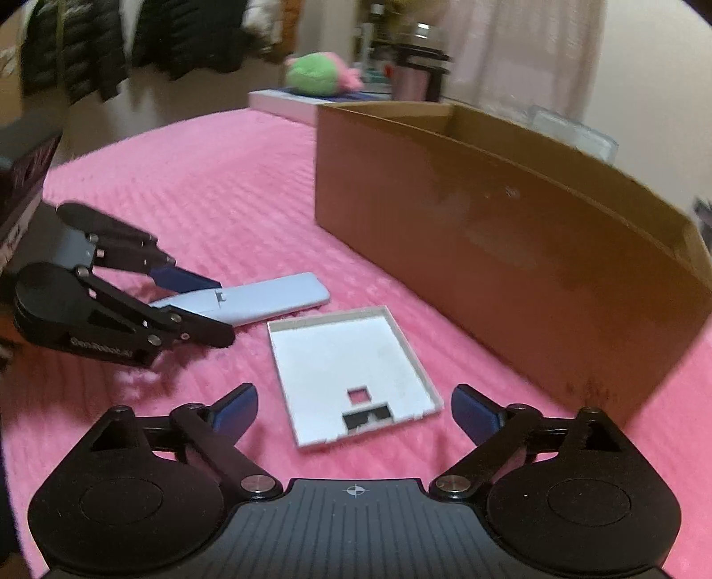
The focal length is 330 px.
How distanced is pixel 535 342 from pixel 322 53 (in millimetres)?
880

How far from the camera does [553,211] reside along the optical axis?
0.15 meters

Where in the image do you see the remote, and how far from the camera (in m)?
(276, 294), 0.235 m

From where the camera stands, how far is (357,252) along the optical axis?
0.31 metres

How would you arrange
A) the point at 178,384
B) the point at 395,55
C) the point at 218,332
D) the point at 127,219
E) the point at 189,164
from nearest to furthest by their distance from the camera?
the point at 178,384
the point at 218,332
the point at 127,219
the point at 189,164
the point at 395,55

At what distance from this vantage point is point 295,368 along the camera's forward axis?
0.20 m

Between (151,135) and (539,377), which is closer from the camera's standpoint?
(539,377)

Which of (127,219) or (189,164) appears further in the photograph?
(189,164)

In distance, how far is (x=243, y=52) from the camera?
0.98 m

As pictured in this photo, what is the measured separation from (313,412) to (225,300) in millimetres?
101

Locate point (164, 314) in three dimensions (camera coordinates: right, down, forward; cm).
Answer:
(-10.7, 0.4, 16.7)

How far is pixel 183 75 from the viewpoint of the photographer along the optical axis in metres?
0.97

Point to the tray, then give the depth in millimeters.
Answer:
[347, 361], 206 millimeters

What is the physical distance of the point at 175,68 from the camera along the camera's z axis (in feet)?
2.96

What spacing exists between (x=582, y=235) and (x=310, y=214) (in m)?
0.28

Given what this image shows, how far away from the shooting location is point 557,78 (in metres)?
1.32

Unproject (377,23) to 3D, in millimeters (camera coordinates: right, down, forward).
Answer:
(139, -1704, 1458)

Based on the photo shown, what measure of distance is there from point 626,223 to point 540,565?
15.6 cm

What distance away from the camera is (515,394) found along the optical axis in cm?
19.8
